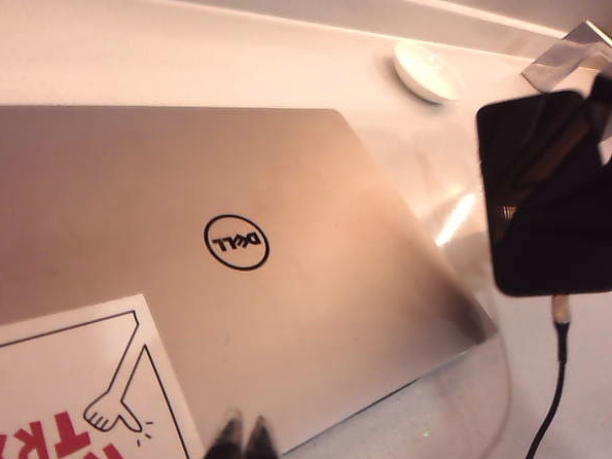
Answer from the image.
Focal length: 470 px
remaining TCP advance to the phone seen at (546,179) ... 24.6 centimeters
the laptop seen at (301,297) forward distance from tips along the approach axis ... 15.7 centimeters
lateral move to align with the phone seen at (546,179) ... right 18.4 centimeters
